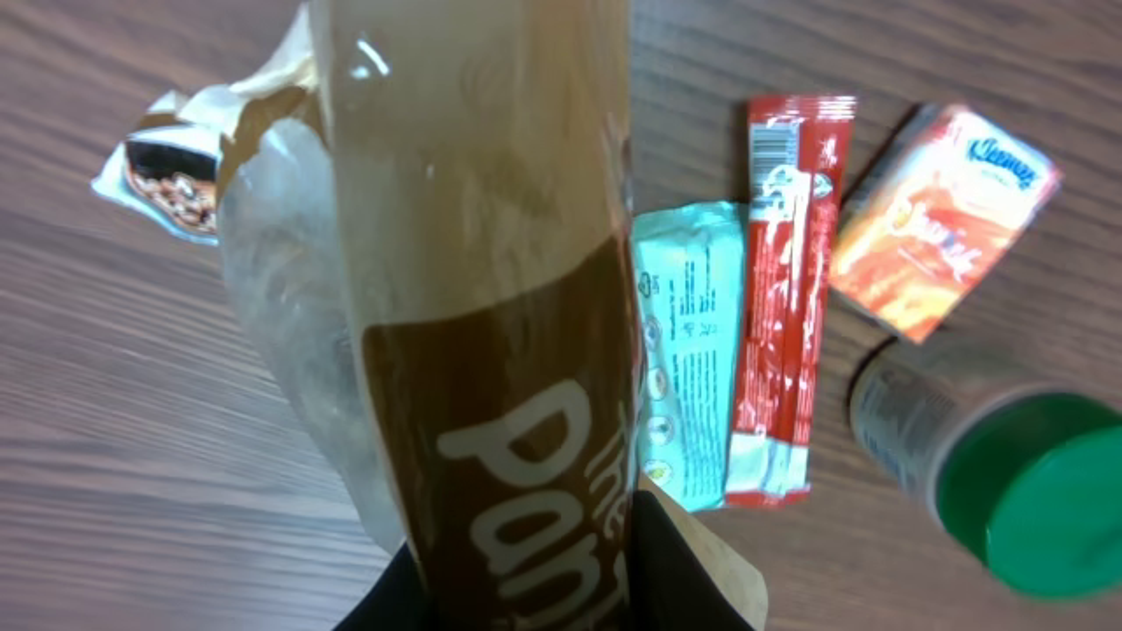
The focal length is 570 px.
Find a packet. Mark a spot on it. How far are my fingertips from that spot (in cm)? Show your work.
Where the fingertips would meet: at (554, 522), depth: about 9.5 cm
Packet: at (800, 125), depth: about 19.0 cm
Forward = object depth - fingertip depth = 19.0 - 9.5 = 9.5 cm
Right of the fingertips: about 8.2 cm
Down from the fingertips: about -9.8 cm
Distance = sqrt(forward^2 + right^2 + down^2) = sqrt(9.5^2 + 8.2^2 + (-9.8)^2) = 15.9 cm
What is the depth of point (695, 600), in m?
0.06
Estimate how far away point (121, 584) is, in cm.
26.7
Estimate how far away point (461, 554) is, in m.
0.06
